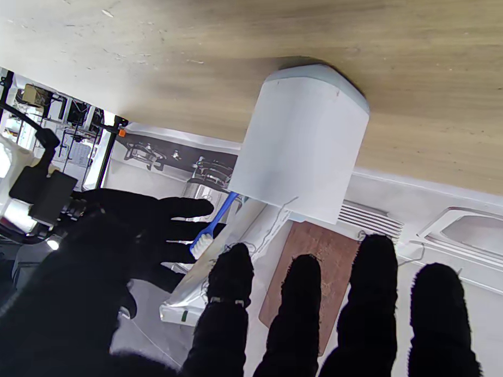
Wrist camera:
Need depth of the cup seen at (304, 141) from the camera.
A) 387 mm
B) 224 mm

B

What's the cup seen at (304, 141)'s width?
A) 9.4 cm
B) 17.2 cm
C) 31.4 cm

A

